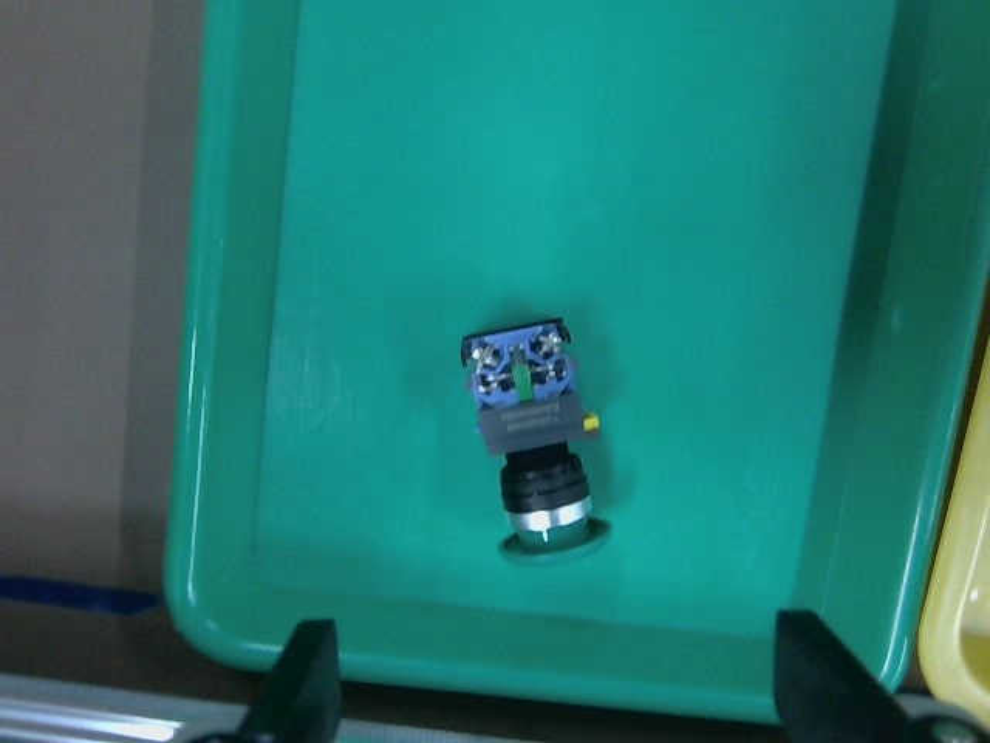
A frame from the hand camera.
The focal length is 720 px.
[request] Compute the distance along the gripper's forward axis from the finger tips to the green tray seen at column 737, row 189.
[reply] Something like 0.098 m.
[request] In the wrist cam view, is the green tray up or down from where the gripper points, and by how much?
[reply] 0.110 m up relative to the gripper axis.
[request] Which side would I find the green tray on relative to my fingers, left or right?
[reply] Pretty sure it's right.
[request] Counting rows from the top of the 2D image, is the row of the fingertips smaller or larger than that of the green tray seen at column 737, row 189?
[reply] The row number is larger for the fingertips.
